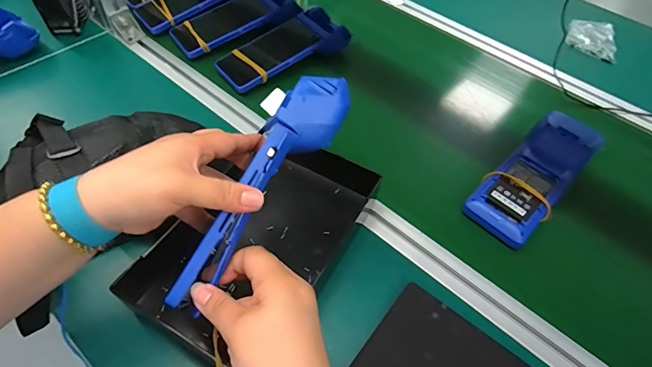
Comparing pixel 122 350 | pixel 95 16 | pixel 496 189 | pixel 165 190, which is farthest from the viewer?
pixel 95 16

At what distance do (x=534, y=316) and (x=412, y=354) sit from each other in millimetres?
171

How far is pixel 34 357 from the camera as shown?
2.496 feet

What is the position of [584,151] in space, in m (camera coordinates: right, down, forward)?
(0.342, -0.043, 0.531)

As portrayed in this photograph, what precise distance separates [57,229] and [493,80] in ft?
2.263

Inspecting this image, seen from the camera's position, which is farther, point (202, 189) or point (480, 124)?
point (480, 124)

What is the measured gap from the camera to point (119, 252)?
0.456 m

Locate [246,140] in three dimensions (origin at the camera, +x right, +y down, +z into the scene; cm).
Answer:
(-7.2, -3.9, 36.1)

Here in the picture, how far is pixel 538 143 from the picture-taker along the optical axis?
54.4 centimetres

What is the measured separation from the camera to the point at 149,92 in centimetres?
69.1

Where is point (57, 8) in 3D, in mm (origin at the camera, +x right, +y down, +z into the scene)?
(-432, -281, 643)

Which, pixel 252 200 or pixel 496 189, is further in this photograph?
pixel 496 189

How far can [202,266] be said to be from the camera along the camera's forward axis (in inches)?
12.01

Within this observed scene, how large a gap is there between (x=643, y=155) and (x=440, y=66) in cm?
35.7

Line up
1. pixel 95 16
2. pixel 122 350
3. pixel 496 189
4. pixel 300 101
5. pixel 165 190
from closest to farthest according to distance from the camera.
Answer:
pixel 165 190 → pixel 300 101 → pixel 122 350 → pixel 496 189 → pixel 95 16

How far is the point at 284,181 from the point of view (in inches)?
20.20

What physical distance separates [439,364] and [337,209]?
0.198 metres

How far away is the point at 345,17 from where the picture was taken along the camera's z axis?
0.842 m

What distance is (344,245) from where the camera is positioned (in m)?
0.459

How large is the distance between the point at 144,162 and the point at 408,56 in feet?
2.032

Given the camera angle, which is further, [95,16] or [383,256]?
[95,16]

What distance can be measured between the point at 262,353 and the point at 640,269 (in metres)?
0.645

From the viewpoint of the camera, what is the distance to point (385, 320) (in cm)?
41.0
